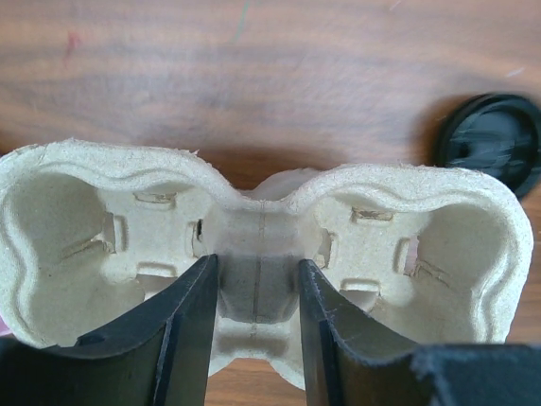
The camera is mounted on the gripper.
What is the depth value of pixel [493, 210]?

about 13.2 cm

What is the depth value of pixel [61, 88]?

about 28.0 cm

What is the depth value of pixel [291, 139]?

about 29.6 cm

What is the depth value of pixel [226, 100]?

about 28.7 cm

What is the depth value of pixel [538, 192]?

about 31.5 cm

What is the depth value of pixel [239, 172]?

about 30.1 cm

